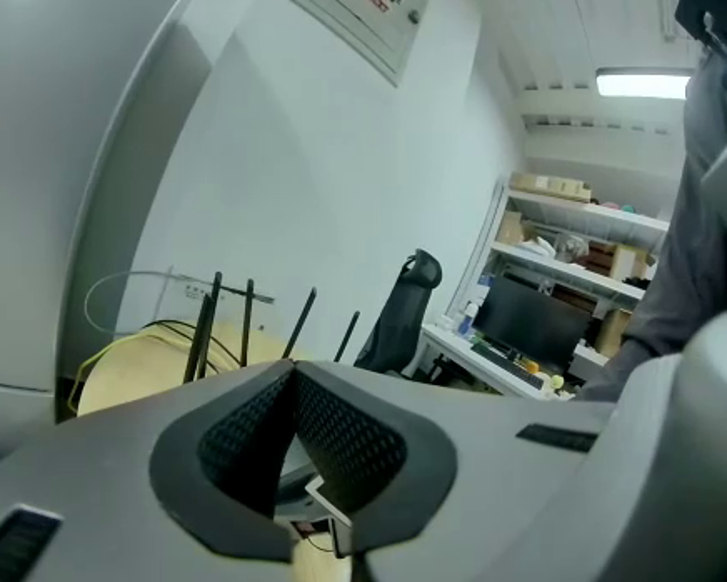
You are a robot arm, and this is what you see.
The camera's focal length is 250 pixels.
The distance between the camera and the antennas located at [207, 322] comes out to 25.0 cm.
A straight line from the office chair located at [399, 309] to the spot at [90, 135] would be 131.9 cm long.
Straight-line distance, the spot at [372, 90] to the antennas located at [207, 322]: 80.2 cm.
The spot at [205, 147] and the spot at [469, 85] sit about 176.4 cm from each other.
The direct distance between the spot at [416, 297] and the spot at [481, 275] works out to 95.3 cm.
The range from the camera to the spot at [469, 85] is 134.6 cm.
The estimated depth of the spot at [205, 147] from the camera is 43.2 cm.
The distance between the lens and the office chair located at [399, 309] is 134.0 cm.
